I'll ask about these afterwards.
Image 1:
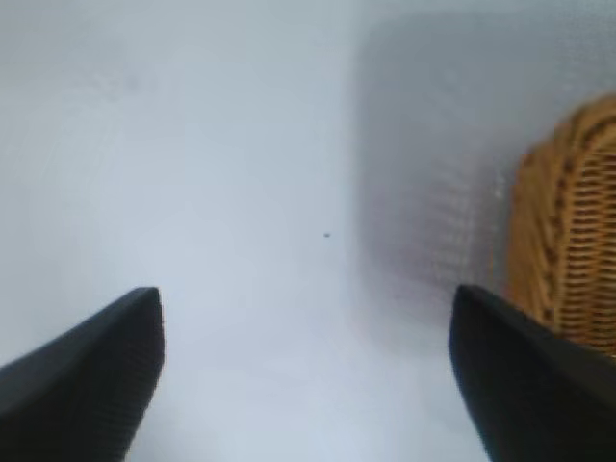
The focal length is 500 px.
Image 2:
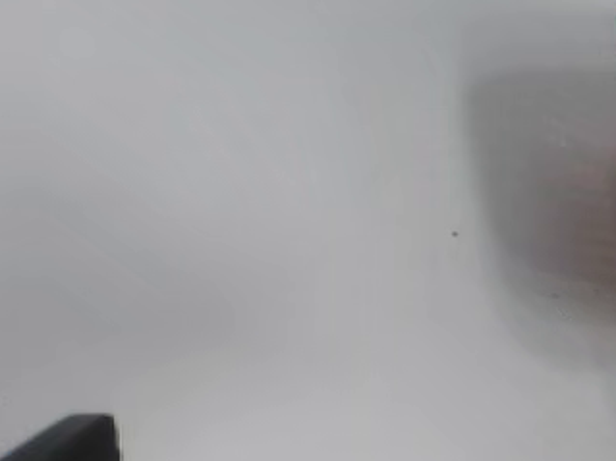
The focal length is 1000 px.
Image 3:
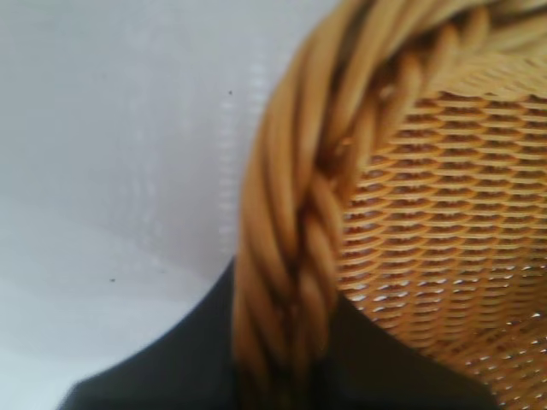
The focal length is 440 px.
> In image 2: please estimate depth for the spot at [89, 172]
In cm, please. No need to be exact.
It's 52 centimeters away.
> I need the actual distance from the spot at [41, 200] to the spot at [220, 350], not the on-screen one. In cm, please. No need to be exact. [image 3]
About 13 centimeters.
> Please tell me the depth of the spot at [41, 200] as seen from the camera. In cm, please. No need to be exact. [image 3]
About 17 centimeters from the camera.
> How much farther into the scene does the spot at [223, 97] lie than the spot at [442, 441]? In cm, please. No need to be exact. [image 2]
I'd say 15 centimeters.
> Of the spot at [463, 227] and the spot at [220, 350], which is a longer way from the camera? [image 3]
Probably the spot at [463, 227].
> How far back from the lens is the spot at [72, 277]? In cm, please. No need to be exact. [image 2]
The spot at [72, 277] sits about 47 centimeters away.
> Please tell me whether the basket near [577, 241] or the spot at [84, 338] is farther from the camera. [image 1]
That would be the basket near [577, 241].
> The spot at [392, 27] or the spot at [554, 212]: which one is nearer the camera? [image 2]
Closer: the spot at [554, 212]
